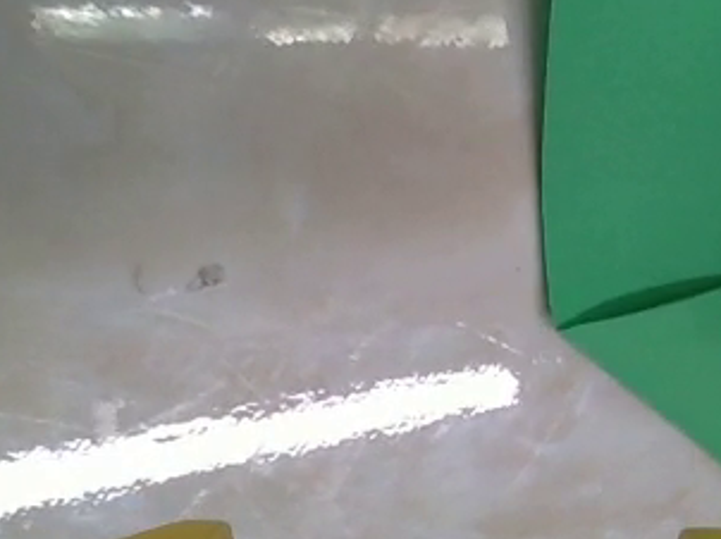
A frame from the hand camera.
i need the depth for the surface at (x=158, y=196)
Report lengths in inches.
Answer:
The surface at (x=158, y=196) is at a depth of 5.4 inches.
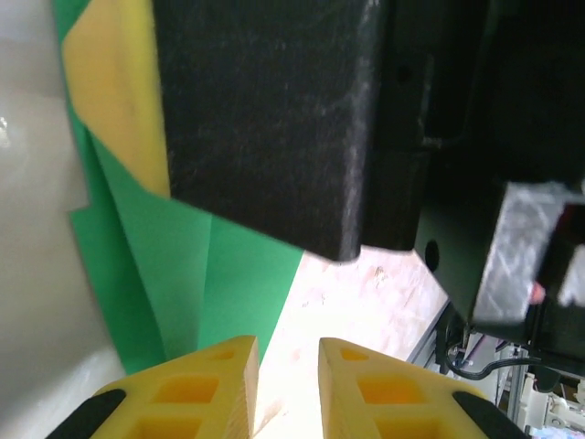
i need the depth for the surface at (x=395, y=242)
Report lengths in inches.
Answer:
The surface at (x=395, y=242) is at a depth of 2.5 inches.
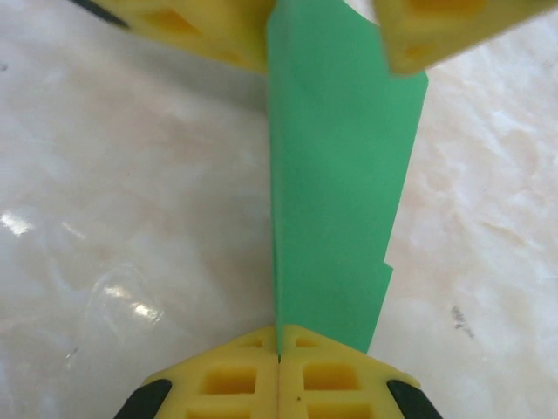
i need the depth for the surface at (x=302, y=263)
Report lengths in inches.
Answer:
The surface at (x=302, y=263) is at a depth of 4.6 inches.
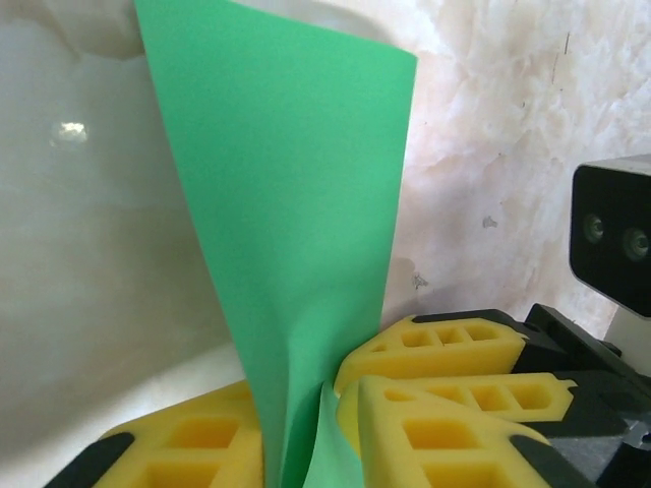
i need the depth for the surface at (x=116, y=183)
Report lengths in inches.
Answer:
The surface at (x=116, y=183) is at a depth of 3.2 inches.
